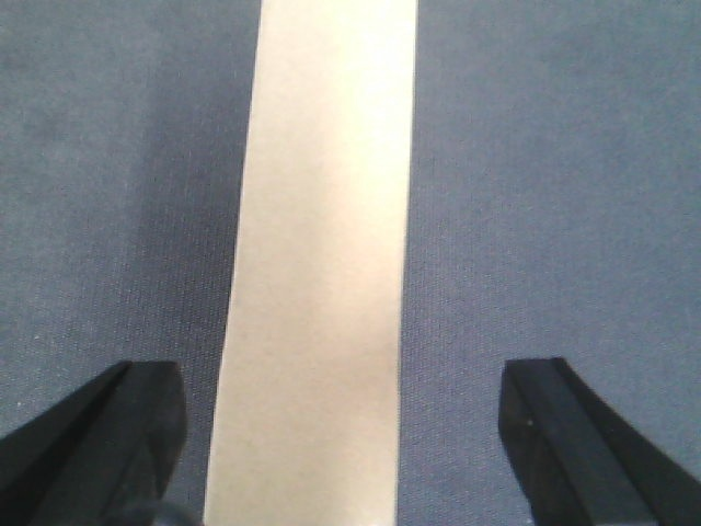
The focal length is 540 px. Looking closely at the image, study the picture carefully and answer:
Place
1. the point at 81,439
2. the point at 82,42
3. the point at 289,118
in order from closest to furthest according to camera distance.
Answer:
the point at 81,439 → the point at 289,118 → the point at 82,42

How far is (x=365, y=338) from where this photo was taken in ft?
0.545

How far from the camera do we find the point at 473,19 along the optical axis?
1.187 ft

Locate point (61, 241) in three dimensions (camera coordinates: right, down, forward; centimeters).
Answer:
(-16.1, 0.1, 31.2)

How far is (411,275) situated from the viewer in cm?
32.0

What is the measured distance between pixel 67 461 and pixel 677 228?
0.365 metres

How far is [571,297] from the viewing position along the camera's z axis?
0.328 metres

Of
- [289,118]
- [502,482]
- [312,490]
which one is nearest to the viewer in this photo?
[312,490]

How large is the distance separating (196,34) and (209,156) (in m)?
0.082

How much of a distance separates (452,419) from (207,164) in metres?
0.207

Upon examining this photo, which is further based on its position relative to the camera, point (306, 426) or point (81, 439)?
point (306, 426)

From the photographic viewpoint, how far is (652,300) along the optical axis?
1.087 ft

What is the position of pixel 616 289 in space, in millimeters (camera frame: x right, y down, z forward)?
(167, 30, 331)

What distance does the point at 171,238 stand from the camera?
31.6 centimetres

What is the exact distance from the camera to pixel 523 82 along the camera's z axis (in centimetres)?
35.5

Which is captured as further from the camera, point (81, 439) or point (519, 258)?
point (519, 258)

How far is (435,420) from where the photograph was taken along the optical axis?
30.6cm

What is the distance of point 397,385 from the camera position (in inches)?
6.45

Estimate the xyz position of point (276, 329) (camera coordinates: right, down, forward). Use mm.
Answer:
(-20, 27, 166)

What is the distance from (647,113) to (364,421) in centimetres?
30.7

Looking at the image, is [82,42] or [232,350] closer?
[232,350]

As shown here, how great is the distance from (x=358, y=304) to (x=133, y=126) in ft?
0.739

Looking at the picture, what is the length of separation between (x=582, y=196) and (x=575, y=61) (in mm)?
93
